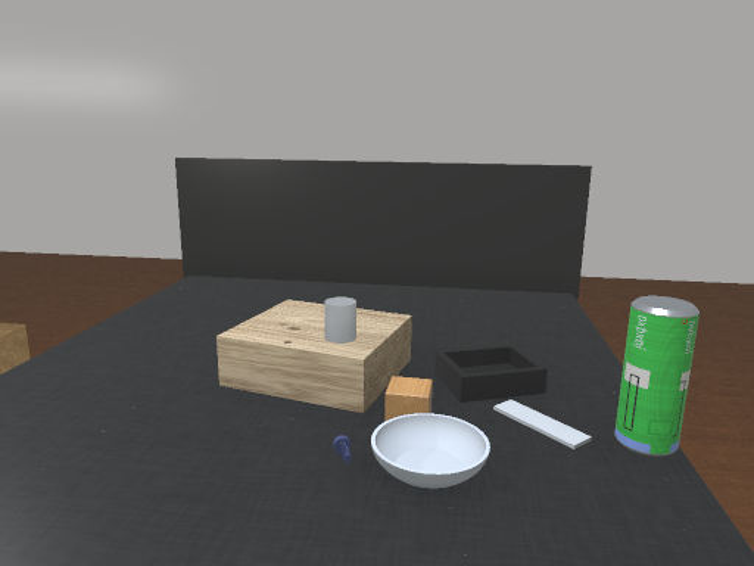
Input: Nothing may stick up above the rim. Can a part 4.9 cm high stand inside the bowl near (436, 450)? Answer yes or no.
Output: no
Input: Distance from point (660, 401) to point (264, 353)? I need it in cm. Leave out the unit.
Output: 37.8
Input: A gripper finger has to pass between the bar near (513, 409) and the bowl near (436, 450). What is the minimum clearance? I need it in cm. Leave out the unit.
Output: 8.1
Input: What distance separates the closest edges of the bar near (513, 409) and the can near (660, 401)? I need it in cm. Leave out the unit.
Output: 2.2
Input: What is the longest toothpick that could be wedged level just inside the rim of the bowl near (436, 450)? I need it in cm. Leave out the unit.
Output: 9.1
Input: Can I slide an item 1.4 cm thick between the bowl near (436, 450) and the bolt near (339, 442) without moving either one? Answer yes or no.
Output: yes
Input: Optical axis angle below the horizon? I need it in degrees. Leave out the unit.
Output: 14
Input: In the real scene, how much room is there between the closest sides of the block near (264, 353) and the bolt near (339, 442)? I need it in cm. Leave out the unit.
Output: 7.1
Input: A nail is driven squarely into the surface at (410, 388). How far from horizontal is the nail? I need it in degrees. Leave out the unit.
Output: 88
